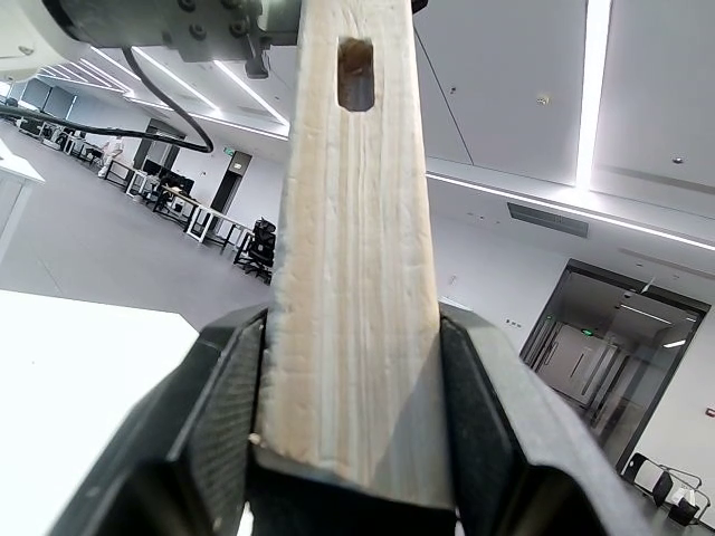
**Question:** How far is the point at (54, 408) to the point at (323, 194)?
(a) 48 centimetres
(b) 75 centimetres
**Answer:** a

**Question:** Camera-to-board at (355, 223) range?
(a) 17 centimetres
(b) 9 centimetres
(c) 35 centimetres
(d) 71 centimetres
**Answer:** b

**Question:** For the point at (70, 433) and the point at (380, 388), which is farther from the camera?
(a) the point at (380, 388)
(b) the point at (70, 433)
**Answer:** b

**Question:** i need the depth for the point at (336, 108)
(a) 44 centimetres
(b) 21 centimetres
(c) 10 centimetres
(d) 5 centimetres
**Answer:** c

